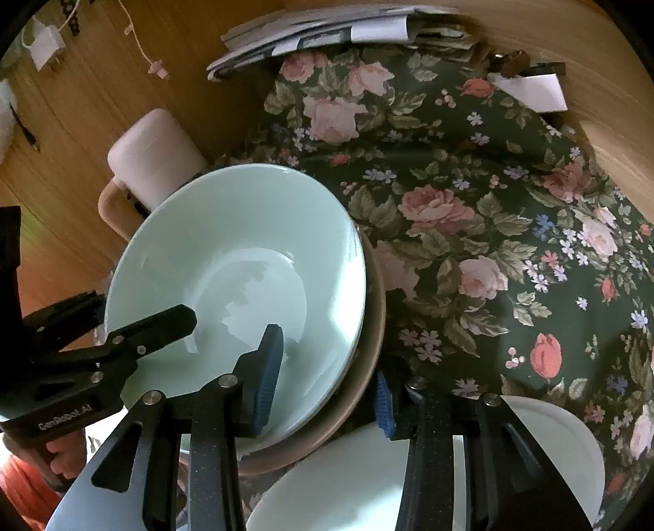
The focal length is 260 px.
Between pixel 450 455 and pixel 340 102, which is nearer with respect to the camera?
pixel 450 455

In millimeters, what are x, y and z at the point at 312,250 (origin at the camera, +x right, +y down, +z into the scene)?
(-8, -8, 136)

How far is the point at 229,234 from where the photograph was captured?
158 millimetres

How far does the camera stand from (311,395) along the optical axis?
0.08m

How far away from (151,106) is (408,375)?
1.082ft

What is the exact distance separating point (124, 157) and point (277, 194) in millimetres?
163

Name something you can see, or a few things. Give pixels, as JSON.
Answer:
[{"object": "white round plate", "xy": [360, 485]}]

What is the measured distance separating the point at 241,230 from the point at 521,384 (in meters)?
0.20

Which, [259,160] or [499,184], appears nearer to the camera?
[499,184]

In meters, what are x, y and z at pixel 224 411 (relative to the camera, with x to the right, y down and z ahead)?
(-0.029, 0.041, 0.059)

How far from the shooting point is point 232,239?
0.16m

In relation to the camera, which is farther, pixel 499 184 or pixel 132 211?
pixel 132 211

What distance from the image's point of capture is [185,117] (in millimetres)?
227

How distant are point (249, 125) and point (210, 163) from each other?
99 mm

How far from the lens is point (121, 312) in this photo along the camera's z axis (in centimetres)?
11.5

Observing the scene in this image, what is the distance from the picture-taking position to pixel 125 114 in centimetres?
17.5

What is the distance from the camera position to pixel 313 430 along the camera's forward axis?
3.06 inches

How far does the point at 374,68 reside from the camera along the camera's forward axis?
15.2cm
